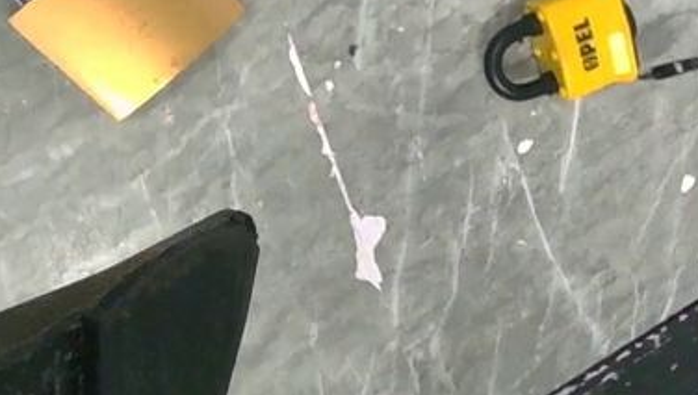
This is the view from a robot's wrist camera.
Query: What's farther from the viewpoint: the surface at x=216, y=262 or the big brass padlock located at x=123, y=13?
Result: The big brass padlock located at x=123, y=13, it's more distant.
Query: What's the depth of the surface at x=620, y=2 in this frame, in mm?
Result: Maybe 314 mm.
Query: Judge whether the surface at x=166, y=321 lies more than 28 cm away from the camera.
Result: no
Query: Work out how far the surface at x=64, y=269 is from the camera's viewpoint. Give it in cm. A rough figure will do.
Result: Approximately 31 cm.
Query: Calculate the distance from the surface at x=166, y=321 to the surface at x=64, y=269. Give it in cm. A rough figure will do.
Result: They're about 20 cm apart.
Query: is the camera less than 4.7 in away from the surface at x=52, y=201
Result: no
